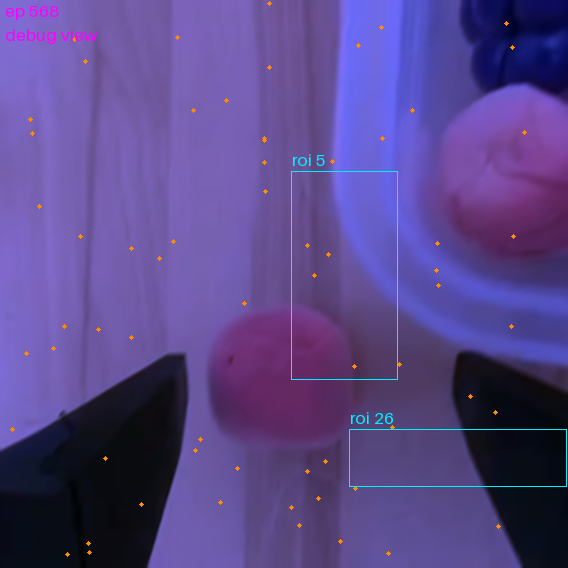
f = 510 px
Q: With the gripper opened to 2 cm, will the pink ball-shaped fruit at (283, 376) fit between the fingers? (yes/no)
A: no
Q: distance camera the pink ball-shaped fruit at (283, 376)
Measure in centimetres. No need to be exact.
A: 10 cm
